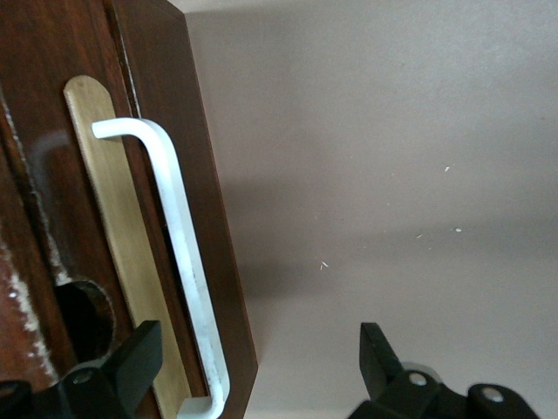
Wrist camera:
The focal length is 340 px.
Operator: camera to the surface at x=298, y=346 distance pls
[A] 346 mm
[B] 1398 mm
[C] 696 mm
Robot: [A]
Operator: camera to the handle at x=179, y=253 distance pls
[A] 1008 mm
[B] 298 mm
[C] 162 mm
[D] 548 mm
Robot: [C]
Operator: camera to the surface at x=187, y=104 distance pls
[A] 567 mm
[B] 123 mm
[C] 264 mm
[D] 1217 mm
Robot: [C]
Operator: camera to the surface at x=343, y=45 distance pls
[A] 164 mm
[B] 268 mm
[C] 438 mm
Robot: [B]
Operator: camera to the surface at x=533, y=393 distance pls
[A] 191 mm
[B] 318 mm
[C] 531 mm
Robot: [B]
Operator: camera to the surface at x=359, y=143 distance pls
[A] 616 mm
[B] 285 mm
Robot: [B]
